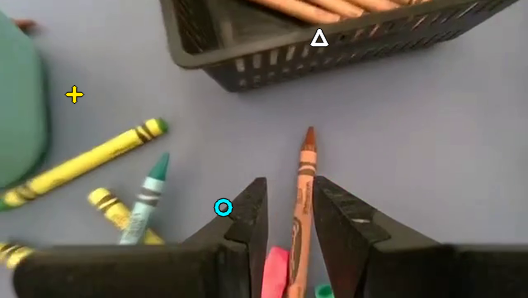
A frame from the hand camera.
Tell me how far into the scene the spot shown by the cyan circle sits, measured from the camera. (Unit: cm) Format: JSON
{"result_cm": 13.0}

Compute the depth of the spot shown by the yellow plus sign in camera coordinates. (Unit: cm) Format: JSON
{"result_cm": 14.7}

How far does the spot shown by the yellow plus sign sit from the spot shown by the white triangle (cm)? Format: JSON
{"result_cm": 13.5}

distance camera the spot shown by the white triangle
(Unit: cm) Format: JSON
{"result_cm": 9.5}

